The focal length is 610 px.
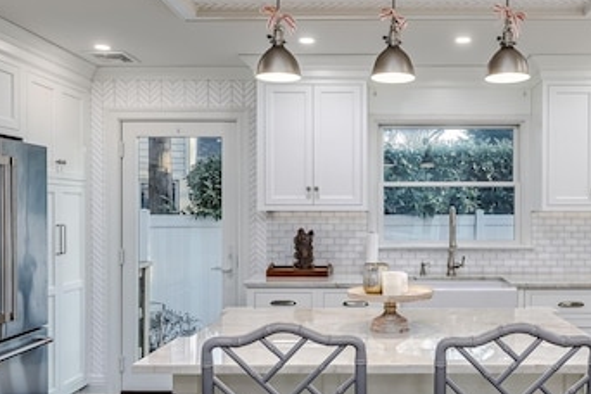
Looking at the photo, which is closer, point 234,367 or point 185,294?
point 234,367

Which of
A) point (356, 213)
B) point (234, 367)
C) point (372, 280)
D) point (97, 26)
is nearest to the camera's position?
point (234, 367)

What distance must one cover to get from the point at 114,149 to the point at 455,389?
4091 millimetres

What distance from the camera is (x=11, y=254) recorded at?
3.71m

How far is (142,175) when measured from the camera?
5179mm

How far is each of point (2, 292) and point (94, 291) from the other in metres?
1.48

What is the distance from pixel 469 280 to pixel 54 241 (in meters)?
2.98

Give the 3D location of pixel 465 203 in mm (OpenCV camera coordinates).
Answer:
(1402, 49, 4898)

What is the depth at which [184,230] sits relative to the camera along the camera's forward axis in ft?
16.7

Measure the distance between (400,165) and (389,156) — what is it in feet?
0.37

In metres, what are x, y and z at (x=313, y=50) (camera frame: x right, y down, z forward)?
(0.14, -1.02, 4.37)

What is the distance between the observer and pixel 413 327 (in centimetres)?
249

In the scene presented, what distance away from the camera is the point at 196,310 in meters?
5.06

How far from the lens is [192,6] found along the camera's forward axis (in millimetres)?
3736

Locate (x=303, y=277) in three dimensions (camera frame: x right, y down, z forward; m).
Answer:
(0.07, 0.59, 4.49)

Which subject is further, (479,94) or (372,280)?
(479,94)

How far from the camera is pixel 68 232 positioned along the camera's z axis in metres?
4.81

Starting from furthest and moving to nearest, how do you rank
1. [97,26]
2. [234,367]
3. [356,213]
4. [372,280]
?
[356,213] > [97,26] > [372,280] > [234,367]

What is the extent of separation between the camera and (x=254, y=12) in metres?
3.76

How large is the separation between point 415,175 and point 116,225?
7.95ft

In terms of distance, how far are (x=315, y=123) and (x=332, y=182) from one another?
0.45 m

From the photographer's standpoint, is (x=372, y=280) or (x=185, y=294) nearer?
(x=372, y=280)

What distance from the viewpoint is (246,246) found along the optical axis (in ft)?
16.3
